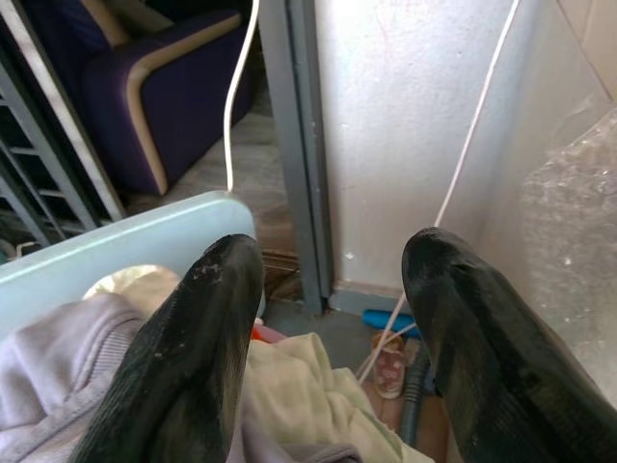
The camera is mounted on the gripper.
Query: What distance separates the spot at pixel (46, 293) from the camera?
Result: 346 mm
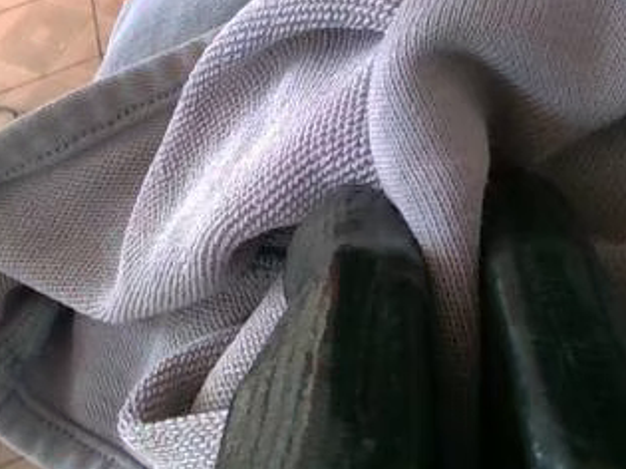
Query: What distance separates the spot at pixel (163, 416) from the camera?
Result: 116 mm
